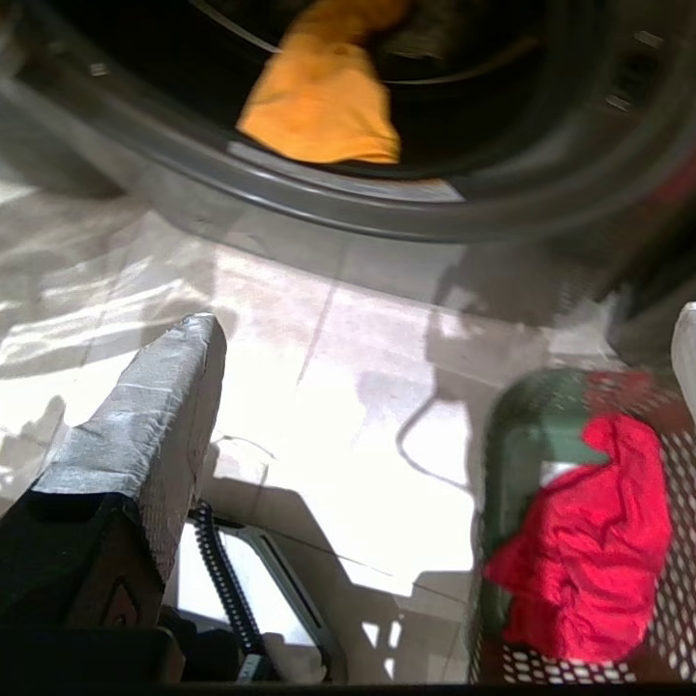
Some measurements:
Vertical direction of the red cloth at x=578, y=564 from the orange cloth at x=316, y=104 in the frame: down
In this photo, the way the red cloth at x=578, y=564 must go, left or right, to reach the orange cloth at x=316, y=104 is left.
